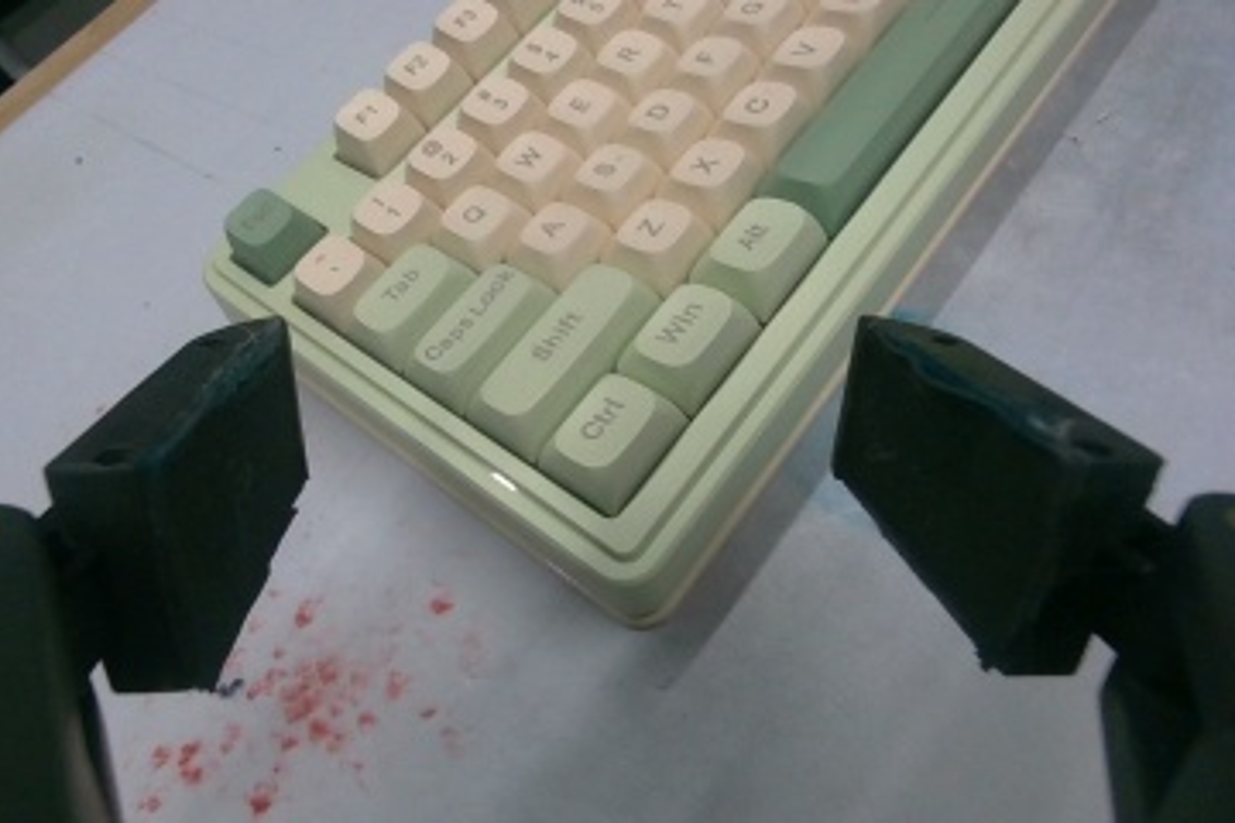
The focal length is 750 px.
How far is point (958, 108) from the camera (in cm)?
15.1
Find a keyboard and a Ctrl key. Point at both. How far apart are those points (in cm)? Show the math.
Keyboard: at (598, 217), depth: about 15.8 cm
Ctrl key: at (626, 423), depth: about 12.8 cm
Gap in the image plane: about 4.3 cm
Depth gap = 15.8 - 12.8 = 3.0 cm
Straight-line distance = sqrt(gap in the image plane^2 + depth gap^2) = sqrt(4.3^2 + 3.0^2) = 5.2 cm
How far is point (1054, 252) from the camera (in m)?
0.15
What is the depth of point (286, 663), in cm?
15.7
